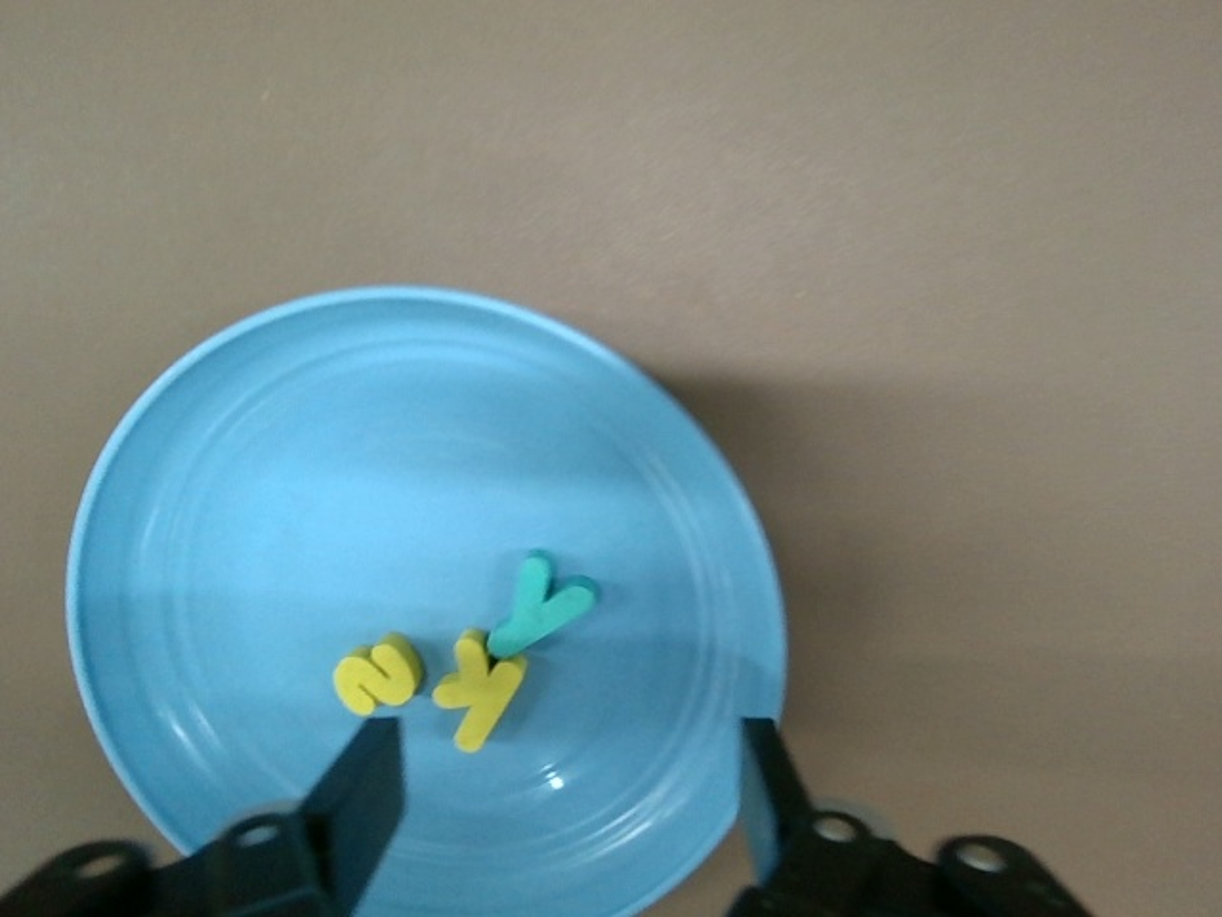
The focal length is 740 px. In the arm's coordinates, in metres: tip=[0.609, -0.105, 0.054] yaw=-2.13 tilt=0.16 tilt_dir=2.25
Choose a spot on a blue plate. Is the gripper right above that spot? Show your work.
Blue plate: at (285, 478)
Going straight down, the gripper lands at: (591, 635)
Gap right in the image ≈ -0.085 m
Gap up in the image ≈ 0.048 m
Image right, in the arm's axes = (cos(yaw), sin(yaw)) = (cos(-2.13), sin(-2.13)) = (-0.531, -0.848)
Image up, in the arm's axes = (-sin(yaw), cos(yaw)) = (0.848, -0.531)
Move = gap right × image right + gap up × image up = -0.085 × (-0.531, -0.848) + 0.048 × (0.848, -0.531) = (0.086, 0.047) m
Target = tip + move = (0.609, -0.105) + (0.086, 0.047) = (0.695, -0.058) m
Distance to move = √(0.086² + 0.047²) = 0.098 m
Lined up (within 0.02 m)? 0.098 ≥ 0.02, so no
